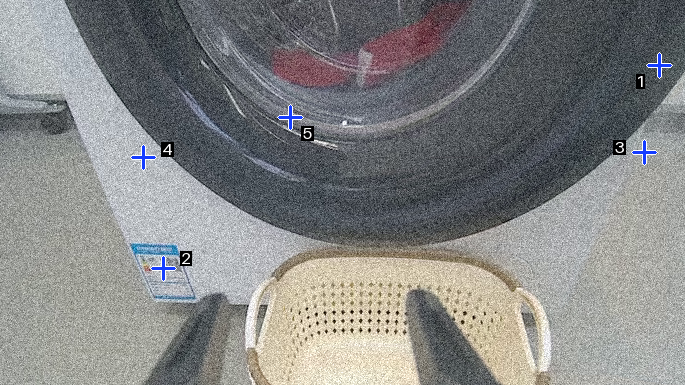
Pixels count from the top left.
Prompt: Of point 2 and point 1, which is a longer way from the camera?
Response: point 2

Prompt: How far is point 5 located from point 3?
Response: 94 cm

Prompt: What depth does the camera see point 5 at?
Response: 44 cm

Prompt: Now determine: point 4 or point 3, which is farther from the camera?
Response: point 3

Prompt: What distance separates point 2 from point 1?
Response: 53 cm

